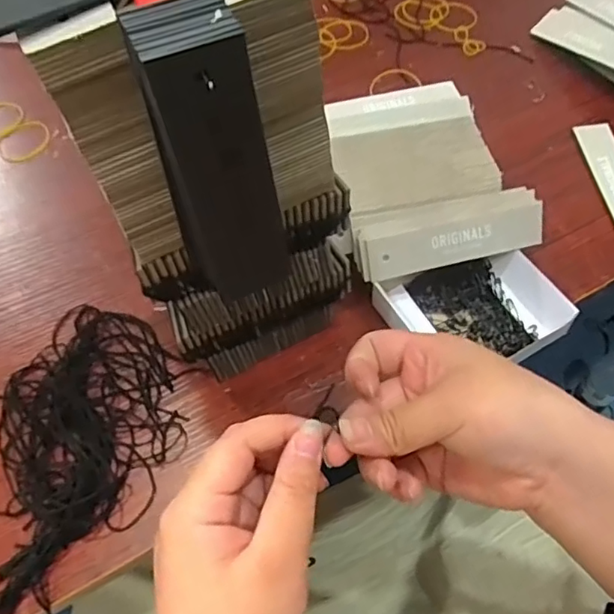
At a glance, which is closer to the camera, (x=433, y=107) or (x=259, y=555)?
(x=259, y=555)

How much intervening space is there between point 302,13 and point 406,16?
0.455 m

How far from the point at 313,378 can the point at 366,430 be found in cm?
13.7

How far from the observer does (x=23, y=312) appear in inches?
17.36

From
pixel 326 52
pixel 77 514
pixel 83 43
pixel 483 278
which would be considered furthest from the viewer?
pixel 326 52

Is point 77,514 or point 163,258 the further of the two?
point 77,514

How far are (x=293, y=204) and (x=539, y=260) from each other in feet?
0.801

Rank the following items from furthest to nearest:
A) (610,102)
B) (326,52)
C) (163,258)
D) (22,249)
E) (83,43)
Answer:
(326,52) → (610,102) → (22,249) → (163,258) → (83,43)

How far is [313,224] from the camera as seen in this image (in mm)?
307

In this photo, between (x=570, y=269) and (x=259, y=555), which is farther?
(x=570, y=269)

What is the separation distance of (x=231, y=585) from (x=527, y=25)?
1.956ft

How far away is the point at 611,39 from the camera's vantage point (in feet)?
1.763

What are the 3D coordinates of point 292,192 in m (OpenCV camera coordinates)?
(-0.007, -0.055, 0.283)

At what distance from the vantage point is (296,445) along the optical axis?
0.258 metres

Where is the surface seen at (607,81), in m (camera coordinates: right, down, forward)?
(0.286, -0.214, 0.536)

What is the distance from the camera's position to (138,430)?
1.265 feet

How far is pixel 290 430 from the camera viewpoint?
0.262 meters

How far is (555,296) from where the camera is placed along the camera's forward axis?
0.390 m

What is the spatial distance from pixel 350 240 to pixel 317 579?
355 mm

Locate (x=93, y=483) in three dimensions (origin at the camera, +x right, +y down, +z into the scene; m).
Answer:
(-0.125, 0.104, 0.361)

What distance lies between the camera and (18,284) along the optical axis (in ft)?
1.495

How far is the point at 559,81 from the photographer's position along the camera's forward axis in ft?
1.828
